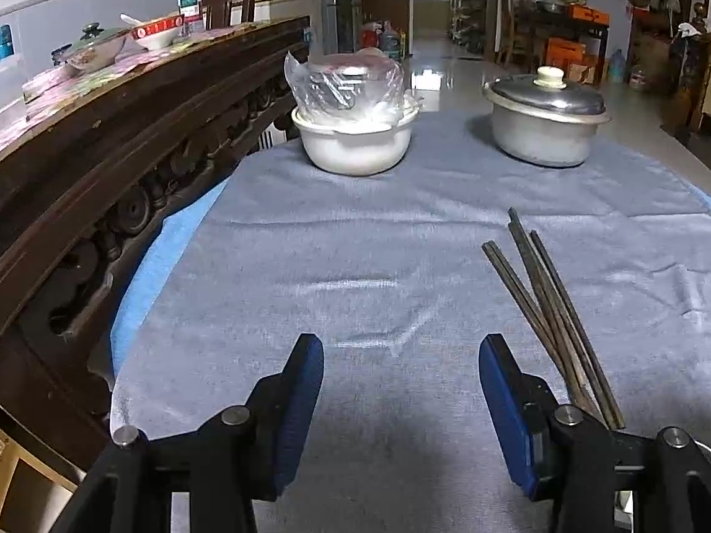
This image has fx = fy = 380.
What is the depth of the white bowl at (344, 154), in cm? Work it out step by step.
Physical size ~ 14.8 cm
Edge pixels: (302, 142), (409, 140)
Size in pixels = sqrt((409 - 302)**2 + (142 - 140)**2) = 107 px
Depth = focal length * physical size / size in pixels = 380 * 14.8 / 107 = 52.6 cm
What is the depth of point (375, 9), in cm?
383.6
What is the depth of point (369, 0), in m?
3.766
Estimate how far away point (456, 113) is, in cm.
74.8
